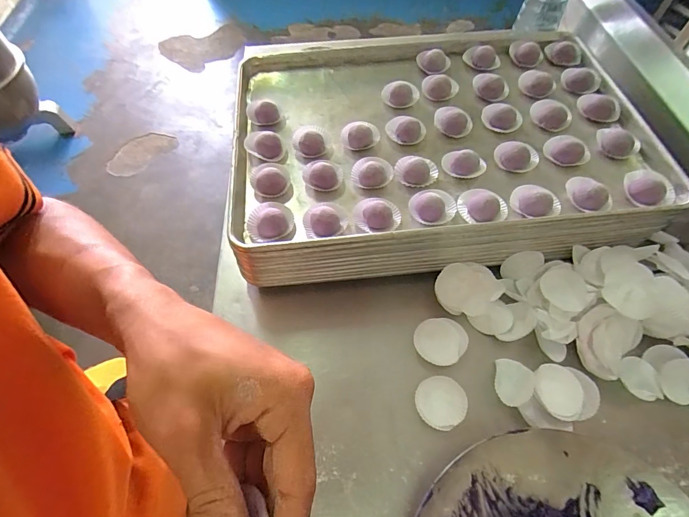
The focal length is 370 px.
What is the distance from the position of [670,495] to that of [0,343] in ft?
1.85

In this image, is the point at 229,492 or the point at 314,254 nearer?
the point at 229,492

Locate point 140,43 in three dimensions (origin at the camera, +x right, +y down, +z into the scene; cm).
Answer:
(-121.9, -128.4, 217.6)

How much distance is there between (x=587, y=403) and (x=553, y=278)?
161 mm

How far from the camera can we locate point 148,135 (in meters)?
1.90

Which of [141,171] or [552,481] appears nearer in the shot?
[552,481]

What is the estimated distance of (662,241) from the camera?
0.55 metres

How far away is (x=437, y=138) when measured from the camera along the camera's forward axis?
57.6 centimetres

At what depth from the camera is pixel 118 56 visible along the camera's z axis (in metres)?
2.21

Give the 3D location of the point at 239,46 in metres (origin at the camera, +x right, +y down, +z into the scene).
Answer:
(-0.616, -1.249, 2.153)

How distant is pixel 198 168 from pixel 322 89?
1406 millimetres

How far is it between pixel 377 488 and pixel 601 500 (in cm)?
23.1

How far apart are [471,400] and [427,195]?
0.26m

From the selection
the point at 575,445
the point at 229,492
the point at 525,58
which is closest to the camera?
the point at 229,492

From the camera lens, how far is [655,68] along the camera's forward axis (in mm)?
794

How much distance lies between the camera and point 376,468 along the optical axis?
0.42 m

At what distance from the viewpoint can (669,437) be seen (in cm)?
43.5

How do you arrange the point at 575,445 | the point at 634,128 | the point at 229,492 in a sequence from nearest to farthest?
the point at 229,492, the point at 575,445, the point at 634,128

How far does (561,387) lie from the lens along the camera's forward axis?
1.462 feet

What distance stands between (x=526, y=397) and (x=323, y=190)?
0.37 metres

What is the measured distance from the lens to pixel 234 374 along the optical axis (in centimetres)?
15.8

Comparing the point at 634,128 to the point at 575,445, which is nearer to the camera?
the point at 575,445

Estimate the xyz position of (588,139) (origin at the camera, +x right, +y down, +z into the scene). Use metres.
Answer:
(0.372, -0.181, 0.558)
